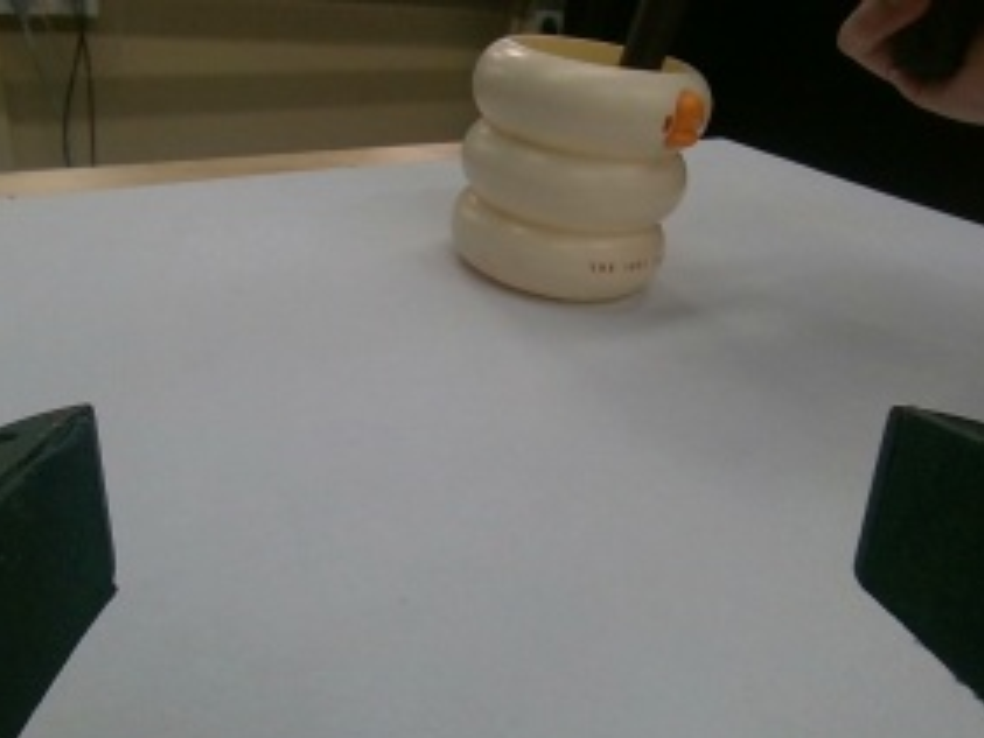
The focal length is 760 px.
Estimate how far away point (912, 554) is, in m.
0.085
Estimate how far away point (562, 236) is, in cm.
32.8
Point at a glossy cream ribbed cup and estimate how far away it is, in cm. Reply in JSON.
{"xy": [579, 134], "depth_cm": 30.2}
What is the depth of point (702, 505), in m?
0.234
